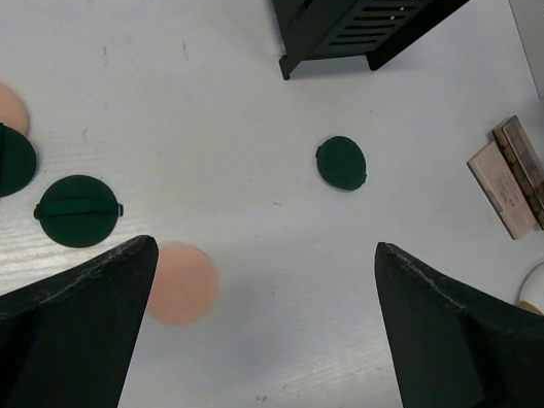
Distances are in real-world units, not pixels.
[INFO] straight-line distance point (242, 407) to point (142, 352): 91 mm
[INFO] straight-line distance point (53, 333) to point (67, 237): 228 mm
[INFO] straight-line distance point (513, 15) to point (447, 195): 271 mm
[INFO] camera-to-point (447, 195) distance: 422 mm
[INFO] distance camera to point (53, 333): 86 mm
